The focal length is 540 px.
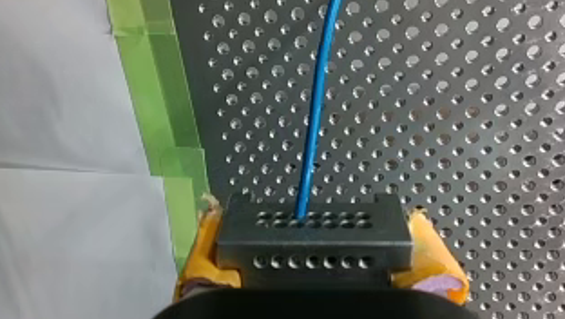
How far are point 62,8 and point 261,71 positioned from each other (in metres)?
0.16

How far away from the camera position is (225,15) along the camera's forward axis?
40.2cm

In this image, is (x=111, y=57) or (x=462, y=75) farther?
(x=111, y=57)

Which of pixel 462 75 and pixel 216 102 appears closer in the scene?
pixel 462 75

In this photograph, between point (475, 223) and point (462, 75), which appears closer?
point (462, 75)

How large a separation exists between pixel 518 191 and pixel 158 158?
28.9cm

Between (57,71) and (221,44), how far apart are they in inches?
5.71

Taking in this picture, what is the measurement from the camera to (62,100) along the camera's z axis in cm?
46.4

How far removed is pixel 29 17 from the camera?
44.0 centimetres

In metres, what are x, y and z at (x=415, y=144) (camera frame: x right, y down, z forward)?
(0.101, -0.012, 0.411)

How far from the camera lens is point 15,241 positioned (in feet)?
1.81

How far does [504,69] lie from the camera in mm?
373

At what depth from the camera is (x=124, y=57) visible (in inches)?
17.05

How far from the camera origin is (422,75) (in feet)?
1.27

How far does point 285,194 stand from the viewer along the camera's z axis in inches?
17.75

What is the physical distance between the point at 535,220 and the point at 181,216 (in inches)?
11.42

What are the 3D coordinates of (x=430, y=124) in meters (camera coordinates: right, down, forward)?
(0.111, -0.026, 0.404)

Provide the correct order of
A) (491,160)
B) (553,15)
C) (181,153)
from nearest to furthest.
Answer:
1. (553,15)
2. (491,160)
3. (181,153)

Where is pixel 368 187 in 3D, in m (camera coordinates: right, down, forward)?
(0.069, 0.022, 0.432)

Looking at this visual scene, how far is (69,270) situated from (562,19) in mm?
486

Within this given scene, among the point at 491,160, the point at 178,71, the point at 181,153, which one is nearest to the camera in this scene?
the point at 491,160

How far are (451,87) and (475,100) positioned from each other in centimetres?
1.9

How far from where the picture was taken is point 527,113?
0.38 m
